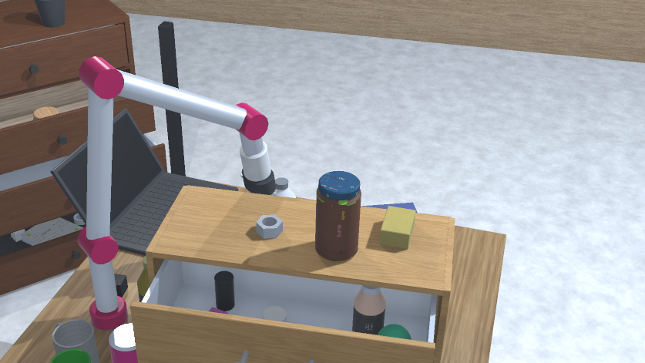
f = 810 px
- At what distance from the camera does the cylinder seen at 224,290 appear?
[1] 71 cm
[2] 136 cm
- 2
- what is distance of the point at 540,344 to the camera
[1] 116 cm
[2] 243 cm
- 2
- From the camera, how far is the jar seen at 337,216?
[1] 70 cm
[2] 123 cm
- 2
